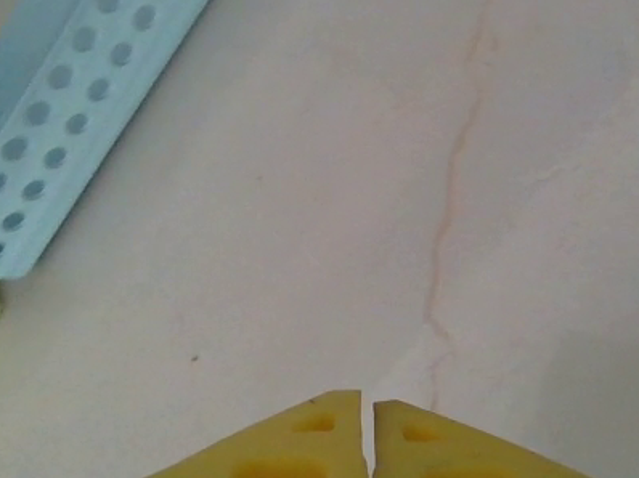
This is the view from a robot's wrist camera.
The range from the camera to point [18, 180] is 22.1 cm.
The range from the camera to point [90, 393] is 24.2 cm.
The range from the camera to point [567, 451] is 15.3 cm.
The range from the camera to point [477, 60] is 17.2 cm.
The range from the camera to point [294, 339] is 19.7 cm.
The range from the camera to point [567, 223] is 15.6 cm.
